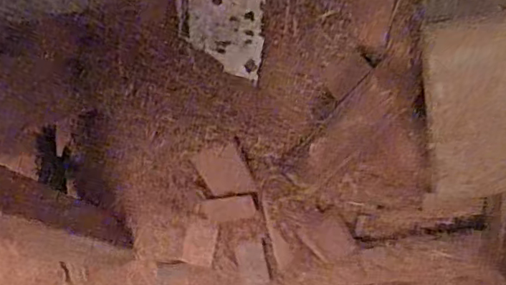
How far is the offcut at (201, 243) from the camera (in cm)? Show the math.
Edge pixels: (204, 219), (195, 265)
Physical span ≈ 6.4 cm
Span in pixels = √((204 − 195)² + (265 − 219)²) = 47 px
Focal length ≈ 530 px
Distance = focal length × physical span ÷ span in pixels = 530 × 6.4 ÷ 47 = 72.2 cm
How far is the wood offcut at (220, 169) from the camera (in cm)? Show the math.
Edge pixels: (213, 145), (236, 194)
Physical span ≈ 6.6 cm
Span in pixels = √((236 − 213)² + (194 − 145)²) = 54 px
Distance = focal length × physical span ÷ span in pixels = 530 × 6.6 ÷ 54 = 64.8 cm
